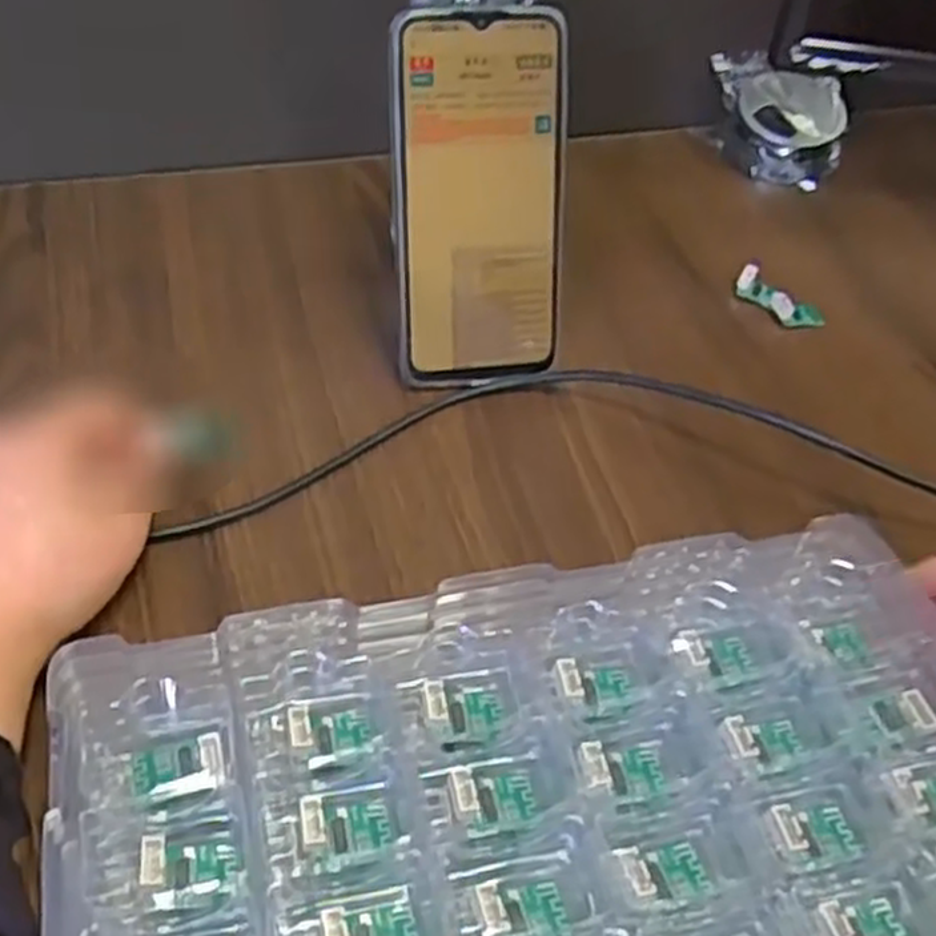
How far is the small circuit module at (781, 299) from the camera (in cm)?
53.3
